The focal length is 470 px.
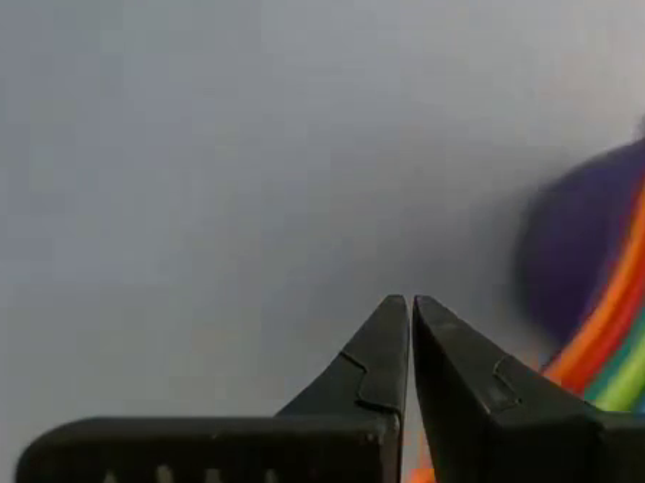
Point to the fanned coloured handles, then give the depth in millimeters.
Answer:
[593, 362], 92 millimeters

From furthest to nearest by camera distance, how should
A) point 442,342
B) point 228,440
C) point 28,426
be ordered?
point 28,426
point 442,342
point 228,440

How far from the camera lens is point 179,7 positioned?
137mm

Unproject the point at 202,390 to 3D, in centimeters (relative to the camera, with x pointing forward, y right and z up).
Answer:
(13.4, -3.3, -4.1)

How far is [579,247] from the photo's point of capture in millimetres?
150

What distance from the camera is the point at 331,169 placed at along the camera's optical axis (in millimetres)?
141

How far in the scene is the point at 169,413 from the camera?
13.3cm

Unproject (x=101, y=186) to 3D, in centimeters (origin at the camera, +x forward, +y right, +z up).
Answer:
(13.3, -5.9, 1.5)

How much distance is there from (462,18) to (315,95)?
5.6 cm

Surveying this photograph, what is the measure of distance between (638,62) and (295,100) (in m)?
0.12

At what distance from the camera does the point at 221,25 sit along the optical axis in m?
0.14

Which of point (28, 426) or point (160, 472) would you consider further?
point (28, 426)

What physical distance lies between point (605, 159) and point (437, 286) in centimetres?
7.5

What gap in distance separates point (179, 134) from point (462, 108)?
8.6 centimetres

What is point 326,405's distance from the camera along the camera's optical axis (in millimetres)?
61

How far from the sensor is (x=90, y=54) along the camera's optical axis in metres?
0.13

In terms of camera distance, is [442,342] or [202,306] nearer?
[442,342]

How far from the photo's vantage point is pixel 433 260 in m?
0.14
